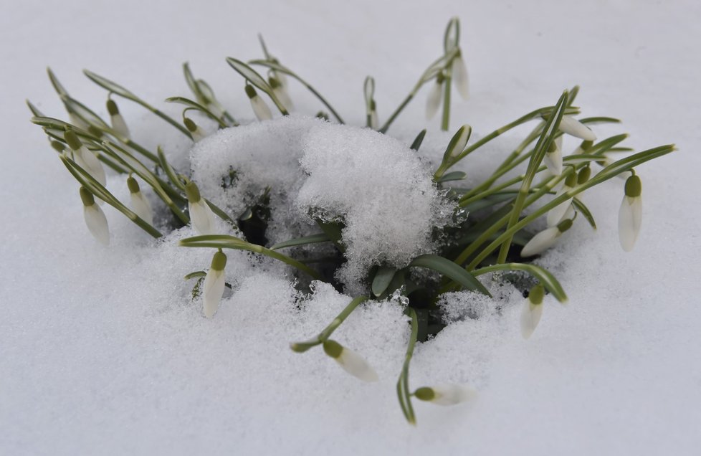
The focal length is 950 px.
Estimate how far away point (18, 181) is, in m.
0.34
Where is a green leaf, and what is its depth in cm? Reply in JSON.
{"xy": [532, 272], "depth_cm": 24.9}
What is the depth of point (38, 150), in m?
0.36
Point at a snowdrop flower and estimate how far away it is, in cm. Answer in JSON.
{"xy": [630, 213], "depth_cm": 26.5}
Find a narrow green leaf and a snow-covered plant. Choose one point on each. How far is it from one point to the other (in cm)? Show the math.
Narrow green leaf: at (449, 271), depth ~ 28.1 cm
Snow-covered plant: at (339, 199), depth ~ 29.3 cm
Offset in the image plane ~ 3.9 cm
Depth offset = 29.3 - 28.1 = 1.2 cm
Distance = sqrt(offset in the image plane**2 + depth offset**2) = sqrt(3.9**2 + 1.2**2) = 4.1 cm
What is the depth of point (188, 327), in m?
0.28
